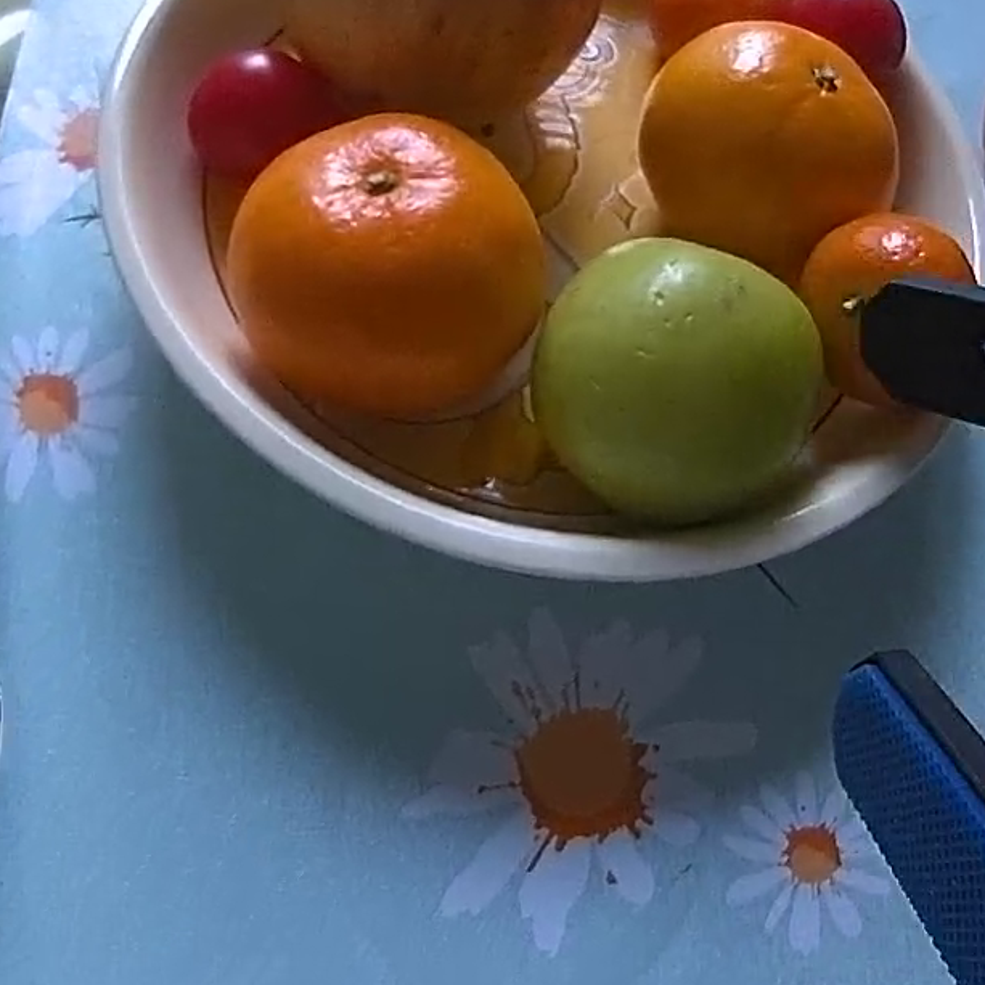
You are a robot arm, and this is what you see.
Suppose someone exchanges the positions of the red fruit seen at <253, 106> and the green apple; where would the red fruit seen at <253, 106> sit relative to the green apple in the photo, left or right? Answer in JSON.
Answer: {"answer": "right"}
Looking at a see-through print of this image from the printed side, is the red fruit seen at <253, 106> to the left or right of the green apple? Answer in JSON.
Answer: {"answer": "left"}
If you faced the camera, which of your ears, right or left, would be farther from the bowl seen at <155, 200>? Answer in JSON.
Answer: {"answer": "left"}
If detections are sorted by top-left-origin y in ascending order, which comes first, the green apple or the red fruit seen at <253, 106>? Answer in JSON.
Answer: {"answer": "the red fruit"}
